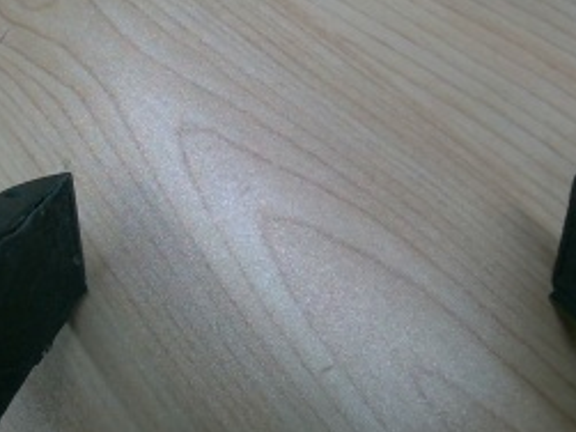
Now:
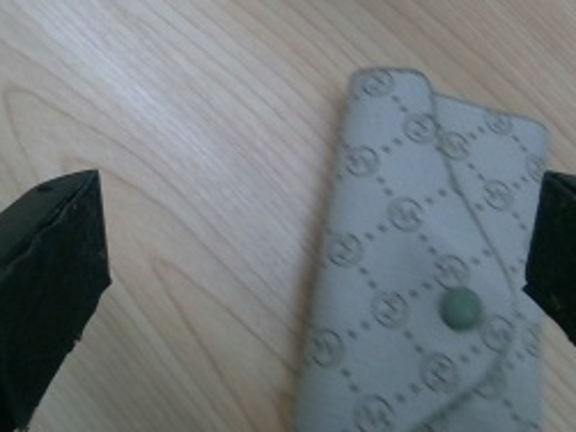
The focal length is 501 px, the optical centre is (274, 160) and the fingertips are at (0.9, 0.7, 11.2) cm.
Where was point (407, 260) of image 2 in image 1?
out of view
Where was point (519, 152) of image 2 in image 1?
out of view
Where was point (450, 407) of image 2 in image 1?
out of view
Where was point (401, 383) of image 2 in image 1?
out of view
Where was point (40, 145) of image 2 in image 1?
[228, 199]
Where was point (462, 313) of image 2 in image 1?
out of view
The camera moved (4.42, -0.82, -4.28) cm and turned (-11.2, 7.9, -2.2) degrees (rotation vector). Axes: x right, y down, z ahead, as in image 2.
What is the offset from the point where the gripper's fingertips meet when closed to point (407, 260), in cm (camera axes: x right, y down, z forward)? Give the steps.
Same point in image 1: out of view, so can't triangulate
Depth by eye ≈ 12.4 cm
Right of the camera = (x - centre x) · depth / focal length = (407 - 274) · 12.4 / 501 = 3.3 cm
Down from the camera = (y - centre y) · depth / focal length = (260 - 160) · 12.4 / 501 = 2.5 cm
From the fingertips = (right, down, depth) - fingertips = (3.3, 2.5, 12.4) - (0.9, 0.7, 11.2) = (2.4, 1.8, 1.2) cm
Would the fingertips close on that exact spot? no
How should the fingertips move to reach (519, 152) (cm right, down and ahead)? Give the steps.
Same point in image 1: out of view, so can't triangulate
Depth by eye ≈ 14.5 cm
Right of the camera = (x - centre x) · depth / focal length = (519 - 274) · 14.5 / 501 = 7.1 cm
Down from the camera = (y - centre y) · depth / focal length = (152 - 160) · 14.5 / 501 = -0.2 cm
From the fingertips = (right, down, depth) - fingertips = (7.1, -0.2, 14.5) - (0.9, 0.7, 11.2) = (6.2, -0.9, 3.3) cm
Would the fingertips close on that exact spot? no
